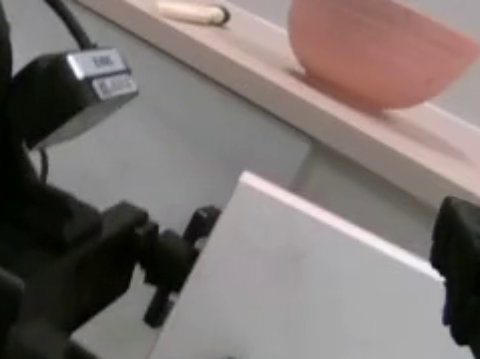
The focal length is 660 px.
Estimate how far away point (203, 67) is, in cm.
44.3
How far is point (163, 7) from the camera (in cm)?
47.5
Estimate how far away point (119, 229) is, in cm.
31.4
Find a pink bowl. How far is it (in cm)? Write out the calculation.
Pixel: (372, 45)
Edges: (290, 11), (448, 84)
Span in the image = √((448 - 290)² + (84 - 11)²) = 174 px
Physical span ≈ 12.4 cm
Distance from the camera = focal length · physical span / span in the image = 660 · 12.4 / 174 = 47.0 cm
